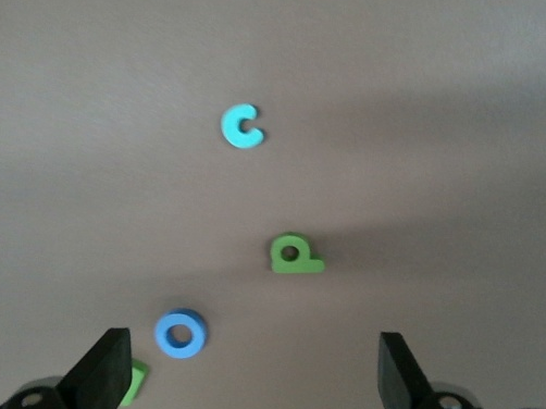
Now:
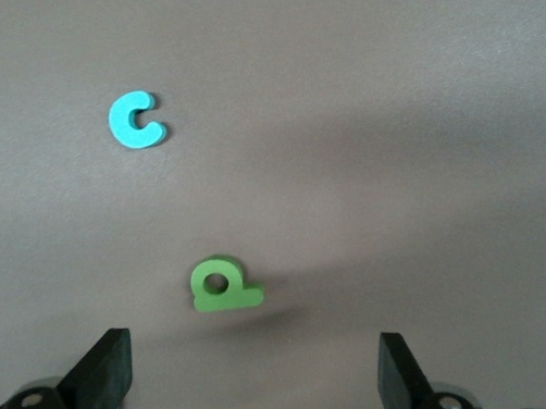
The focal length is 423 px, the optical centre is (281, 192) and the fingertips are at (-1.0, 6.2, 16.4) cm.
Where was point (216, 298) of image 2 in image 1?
[289, 264]
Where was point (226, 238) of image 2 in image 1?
[301, 219]
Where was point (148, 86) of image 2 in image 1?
[252, 100]
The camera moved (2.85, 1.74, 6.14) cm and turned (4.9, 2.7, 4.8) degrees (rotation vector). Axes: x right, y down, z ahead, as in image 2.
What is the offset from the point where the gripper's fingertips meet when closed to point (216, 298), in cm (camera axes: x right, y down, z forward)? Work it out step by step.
In image 1: (289, 264)
Lens distortion: small
Corrected for the turn = (289, 264) rotated by (-4.9, -2.7, -4.8) degrees = (277, 302)
Parallax in x = 277 − 216 = 61 px
Pixels from centre = 277 − 281 = -4 px
Depth = (focal length × move right − pixels from centre × move ahead) / parallax = (423 × 2.85 − (-4) × 6.14) / 61 = (1205.55 − (-24.56)) / 61 = 1230.11 / 61 = 20.2 cm
Right of the camera = (x − centre x) × depth / focal length = (216 − 281) × 20.2 / 423 = -3.1 cm
Down from the camera = (y − centre y) × depth / focal length = (298 − 192) × 20.2 / 423 = 5.1 cm
From the fingertips = (right, down, depth) − fingertips = (-3.1, 5.1, 20.2) − (-1.0, 6.2, 16.4) = (-2.1, -1.1, 3.8) cm
Is that point where the fingertips would close? no
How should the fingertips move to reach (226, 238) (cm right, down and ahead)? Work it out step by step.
In image 1: (301, 219)
Lens distortion: small
Corrected for the turn = (301, 219) rotated by (-4.9, -2.7, -4.8) degrees = (285, 255)
Parallax in x = 285 − 226 = 59 px
Pixels from centre = 285 − 281 = 4 px
Depth = (focal length × move right − pixels from centre × move ahead) / parallax = (423 × 2.85 − 4 × 6.14) / 59 = (1205.55 − 24.56) / 59 = 1180.99 / 59 = 20.0 cm
Right of the camera = (x − centre x) × depth / focal length = (226 − 281) × 20.0 / 423 = -2.6 cm
Down from the camera = (y − centre y) × depth / focal length = (238 − 192) × 20.0 / 423 = 2.2 cm
From the fingertips = (right, down, depth) − fingertips = (-2.6, 2.2, 20.0) − (-1.0, 6.2, 16.4) = (-1.6, -4.0, 3.6) cm
Is that point where the fingertips would close? no
